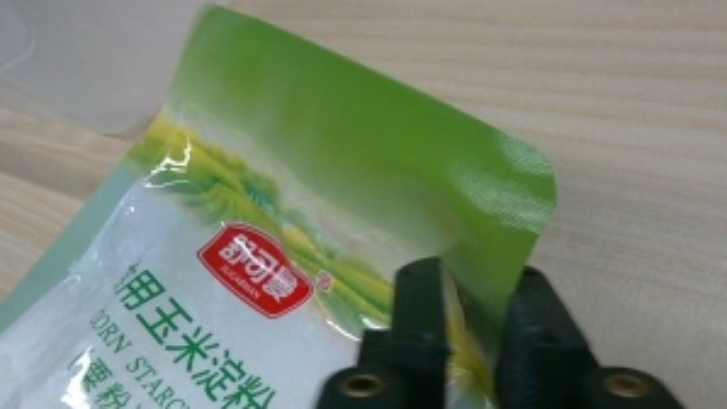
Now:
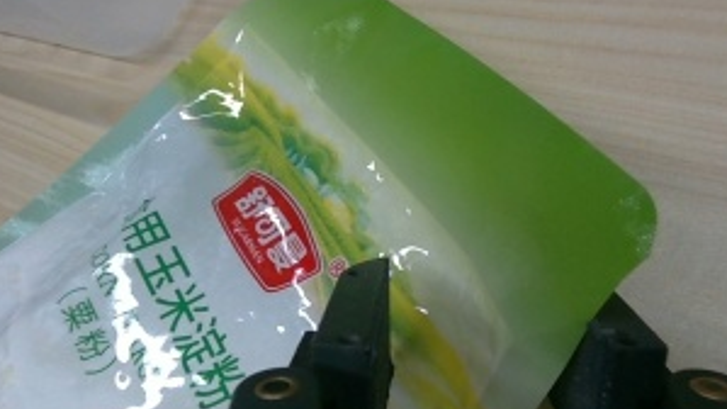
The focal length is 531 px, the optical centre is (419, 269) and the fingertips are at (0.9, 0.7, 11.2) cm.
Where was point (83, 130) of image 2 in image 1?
[66, 204]
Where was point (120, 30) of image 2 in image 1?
[106, 108]
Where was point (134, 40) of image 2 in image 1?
[122, 117]
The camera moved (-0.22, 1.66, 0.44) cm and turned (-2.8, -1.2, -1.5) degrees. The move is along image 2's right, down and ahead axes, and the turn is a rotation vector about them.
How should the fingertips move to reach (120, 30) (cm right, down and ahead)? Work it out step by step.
In image 1: (106, 108)
Lens distortion: small
Without the rotation = (106, 108) rotated by (2.8, 1.2, 1.5) degrees = (120, 73)
Parallax in y = 73 − 30 = 43 px
Pixels from centre = 73 − 269 = -196 px
Depth = (focal length × move down − pixels from centre × move ahead) / parallax = (531 × 1.66 − (-196) × 0.44) / 43 = (881.46 − (-86.24)) / 43 = 967.7 / 43 = 22.5 cm
Right of the camera ≈ -12.8 cm
Down from the camera ≈ -10.3 cm
Offset = (right, down, depth) − fingertips = (-12.8, -10.3, 22.5) − (0.9, 0.7, 11.2) = (-13.7, -11.0, 11.3) cm
Between the fingers? no
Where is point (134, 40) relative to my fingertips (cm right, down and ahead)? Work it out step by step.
In image 1: (122, 117)
Lens distortion: small
Without the rotation = (122, 117) rotated by (2.8, 1.2, 1.5) degrees = (136, 83)
Parallax in y = 83 − 40 = 43 px
Pixels from centre = 83 − 269 = -186 px
Depth = (focal length × move down − pixels from centre × move ahead) / parallax = (531 × 1.66 − (-186) × 0.44) / 43 = (881.46 − (-81.84)) / 43 = 963.3 / 43 = 22.4 cm
Right of the camera ≈ -12.2 cm
Down from the camera ≈ -9.8 cm
Offset = (right, down, depth) − fingertips = (-12.2, -9.8, 22.4) − (0.9, 0.7, 11.2) = (-13.1, -10.5, 11.2) cm
Between the fingers? no
